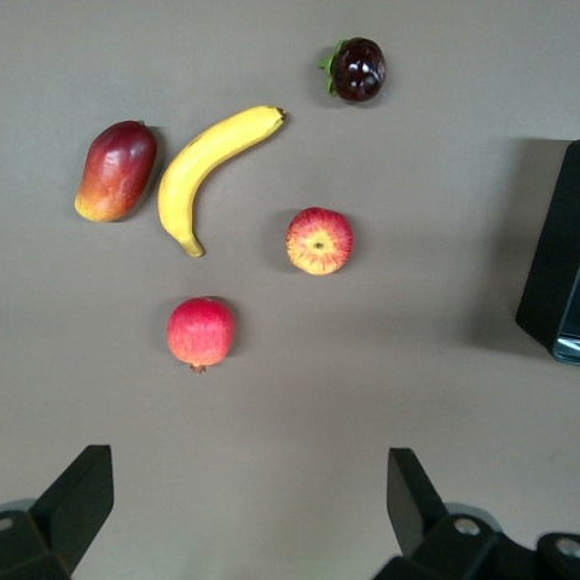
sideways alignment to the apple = Right: 5cm.
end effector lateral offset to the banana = Left: 7cm.
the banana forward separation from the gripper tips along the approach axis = 36cm.
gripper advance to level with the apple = 34cm.
